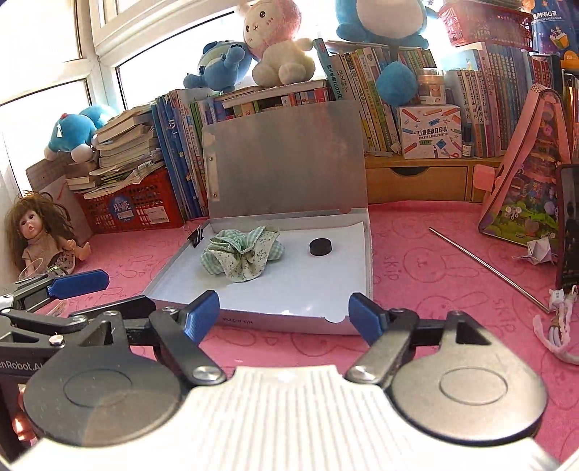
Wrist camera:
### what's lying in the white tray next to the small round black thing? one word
Cloth

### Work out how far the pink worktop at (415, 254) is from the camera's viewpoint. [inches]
14.2

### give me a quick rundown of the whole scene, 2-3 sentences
A pink worktop holds a shallow white tray with a crumpled green and white cloth and a small round black object in it. Behind it are rows of books with stuffed toys on top, in front of bright windows, and a doll sits at the left. Black gripper parts show along the bottom and left of the view.

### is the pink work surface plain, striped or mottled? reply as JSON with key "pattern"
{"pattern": "mottled"}

